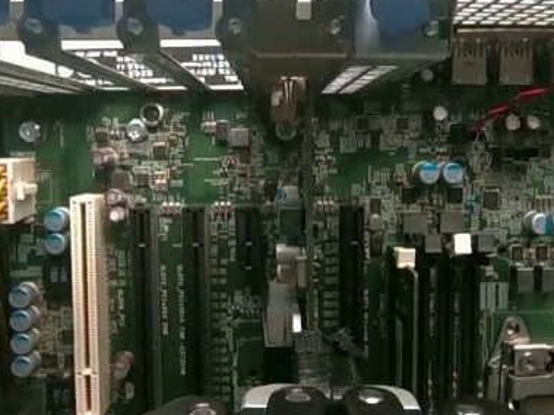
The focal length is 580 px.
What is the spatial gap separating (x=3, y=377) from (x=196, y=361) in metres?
0.077

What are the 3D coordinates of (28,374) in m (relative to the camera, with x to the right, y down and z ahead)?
(-0.098, 0.066, 0.233)

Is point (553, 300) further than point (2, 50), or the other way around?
point (553, 300)

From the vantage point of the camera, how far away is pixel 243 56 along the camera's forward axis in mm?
120

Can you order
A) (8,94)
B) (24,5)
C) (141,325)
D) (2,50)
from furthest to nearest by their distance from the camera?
(141,325), (8,94), (2,50), (24,5)

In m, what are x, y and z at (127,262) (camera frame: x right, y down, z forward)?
(-0.059, 0.021, 0.231)

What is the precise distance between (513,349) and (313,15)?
0.178m

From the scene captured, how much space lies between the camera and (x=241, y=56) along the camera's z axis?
4.75 inches

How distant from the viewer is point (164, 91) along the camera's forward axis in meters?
0.225

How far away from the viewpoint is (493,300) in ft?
0.771

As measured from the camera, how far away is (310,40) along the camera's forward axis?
0.115m

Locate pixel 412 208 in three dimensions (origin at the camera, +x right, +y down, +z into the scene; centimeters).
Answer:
(5.5, 0.0, 23.1)

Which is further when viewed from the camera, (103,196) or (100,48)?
(103,196)

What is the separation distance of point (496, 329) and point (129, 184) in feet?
0.525

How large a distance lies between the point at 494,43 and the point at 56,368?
0.697 ft

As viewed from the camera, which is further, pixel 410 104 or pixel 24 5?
pixel 410 104

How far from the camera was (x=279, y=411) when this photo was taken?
10.6cm

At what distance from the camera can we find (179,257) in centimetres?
23.2

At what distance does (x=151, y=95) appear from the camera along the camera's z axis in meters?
0.226

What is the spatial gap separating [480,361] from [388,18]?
0.172 metres

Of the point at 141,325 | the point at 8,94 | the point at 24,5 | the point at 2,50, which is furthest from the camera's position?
the point at 141,325

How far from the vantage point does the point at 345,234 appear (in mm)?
229

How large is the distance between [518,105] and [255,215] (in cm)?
11.2
